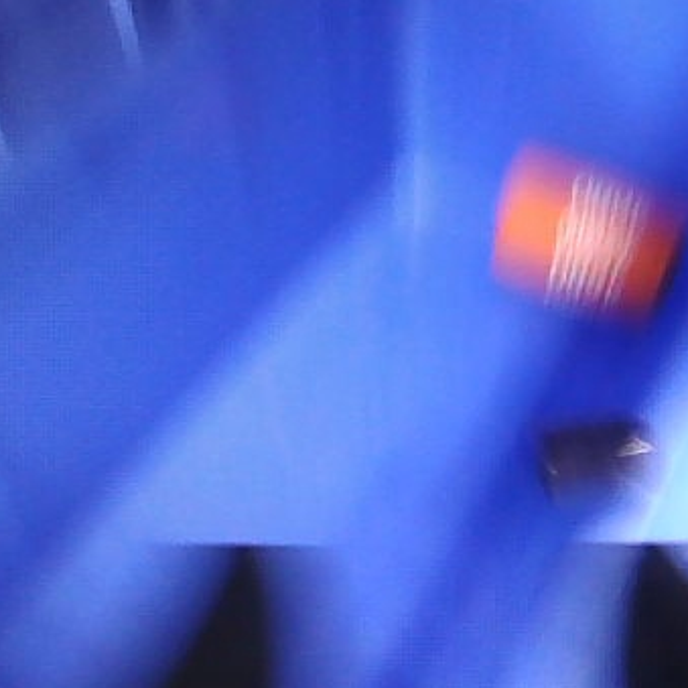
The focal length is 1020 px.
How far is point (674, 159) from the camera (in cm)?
43.1
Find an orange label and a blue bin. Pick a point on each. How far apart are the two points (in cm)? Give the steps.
Orange label: at (587, 230), depth ≈ 42.1 cm
Blue bin: at (100, 352), depth ≈ 33.5 cm
Difference in the image plane ≈ 17.8 cm
Depth difference = 42.1 − 33.5 = 8.6 cm
Straight-line distance = √(difference in the image plane² + depth difference²) = √(17.8² + 8.6²) = 19.8 cm
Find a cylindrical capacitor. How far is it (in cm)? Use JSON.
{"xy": [591, 457], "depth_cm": 37.8}
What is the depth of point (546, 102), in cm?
43.7
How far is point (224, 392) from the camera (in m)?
0.40
